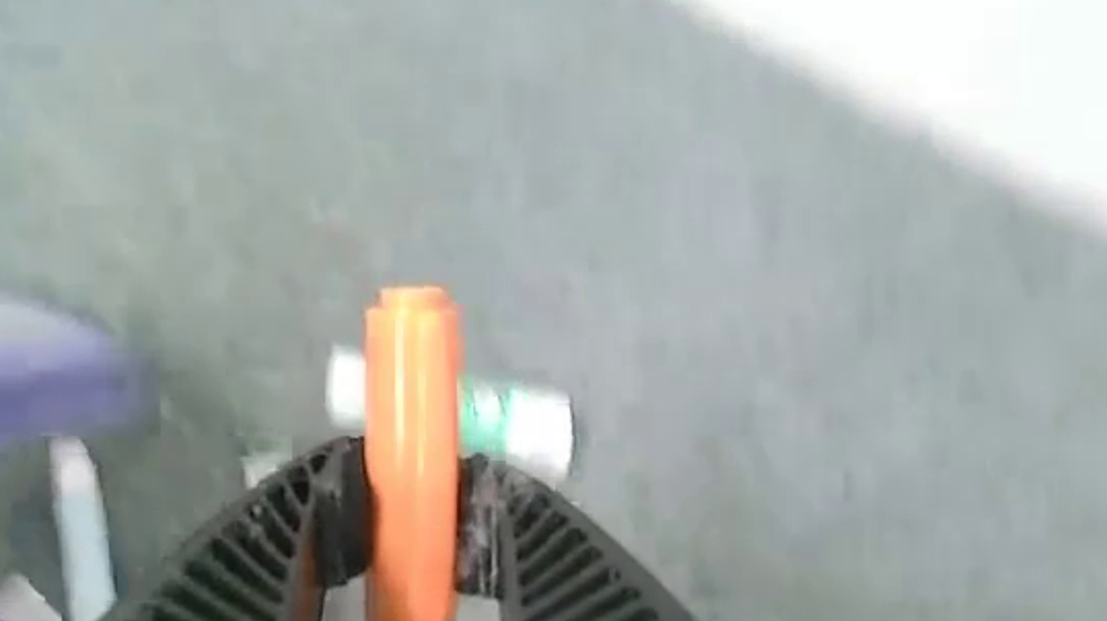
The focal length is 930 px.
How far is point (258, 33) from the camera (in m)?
0.40
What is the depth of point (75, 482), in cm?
29.0
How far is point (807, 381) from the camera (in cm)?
36.1
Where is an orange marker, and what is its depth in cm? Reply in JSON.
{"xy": [412, 334], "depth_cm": 12.0}
